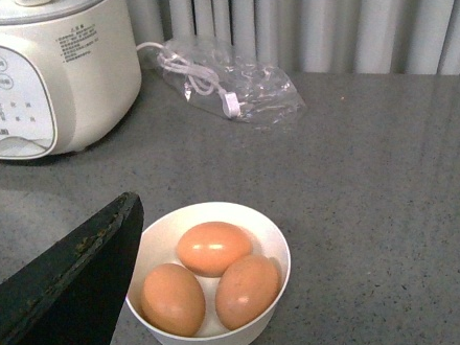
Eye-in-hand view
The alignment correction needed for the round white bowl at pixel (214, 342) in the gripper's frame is 1.7 inches left and 7.2 inches down.
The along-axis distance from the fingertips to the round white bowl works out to 2.9 inches.
